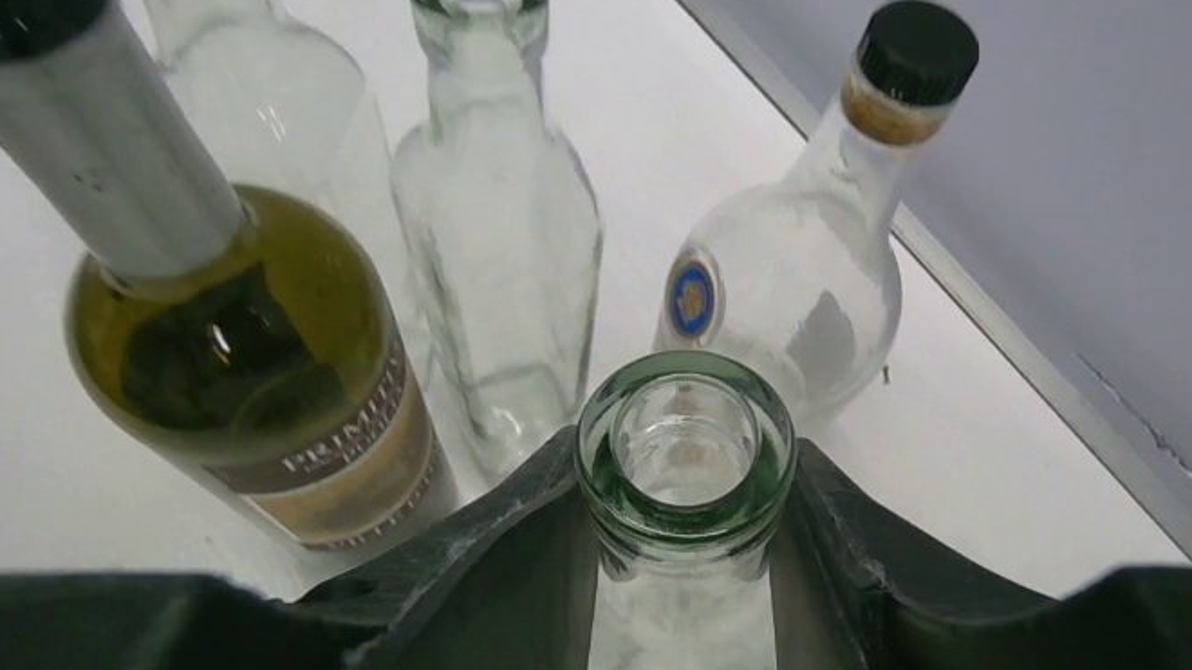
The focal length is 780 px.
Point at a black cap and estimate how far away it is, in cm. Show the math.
Position in the image: (920, 51)
Edges: (867, 24), (966, 80)
Span in the image = sqrt((966 - 867)^2 + (80 - 24)^2) = 114 px
Real span: about 2.7 cm
Distance from the camera = focal length * real span / span in the image = 780 * 2.7 / 114 = 18.5 cm
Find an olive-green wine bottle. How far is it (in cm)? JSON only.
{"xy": [233, 340], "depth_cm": 17.5}
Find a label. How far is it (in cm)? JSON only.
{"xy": [345, 484], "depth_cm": 23.6}
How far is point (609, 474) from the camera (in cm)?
10.5
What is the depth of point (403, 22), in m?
0.49
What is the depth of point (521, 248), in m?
0.22
